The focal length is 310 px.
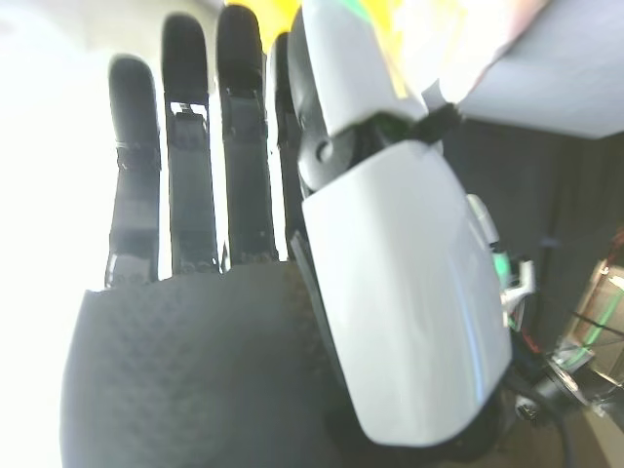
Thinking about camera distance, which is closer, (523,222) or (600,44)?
(600,44)

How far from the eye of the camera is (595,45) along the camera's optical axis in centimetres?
26.5

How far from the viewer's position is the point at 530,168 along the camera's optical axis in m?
0.750

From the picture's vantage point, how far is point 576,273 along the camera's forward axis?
832 mm

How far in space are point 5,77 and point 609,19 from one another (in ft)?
1.627

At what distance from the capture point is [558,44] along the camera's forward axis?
27.9 centimetres

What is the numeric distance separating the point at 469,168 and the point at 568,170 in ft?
0.849

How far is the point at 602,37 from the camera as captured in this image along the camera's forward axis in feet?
0.822

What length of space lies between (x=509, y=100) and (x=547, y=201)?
1.389ft

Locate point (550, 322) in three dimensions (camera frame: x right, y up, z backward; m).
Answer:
(0.689, -0.233, -0.878)

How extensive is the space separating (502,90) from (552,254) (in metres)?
0.586

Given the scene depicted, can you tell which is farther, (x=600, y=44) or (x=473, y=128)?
(x=473, y=128)

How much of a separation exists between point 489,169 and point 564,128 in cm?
18.2

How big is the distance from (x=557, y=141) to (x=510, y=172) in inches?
5.11

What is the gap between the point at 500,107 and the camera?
53.5 centimetres

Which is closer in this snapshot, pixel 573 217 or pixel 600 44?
pixel 600 44

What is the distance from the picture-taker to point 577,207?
77.9 centimetres

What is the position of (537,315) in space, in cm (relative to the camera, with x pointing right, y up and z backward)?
(65.3, -21.3, -88.3)

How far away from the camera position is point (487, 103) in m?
0.528

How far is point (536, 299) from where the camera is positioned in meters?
0.868

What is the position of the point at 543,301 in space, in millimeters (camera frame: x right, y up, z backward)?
(656, -170, -864)
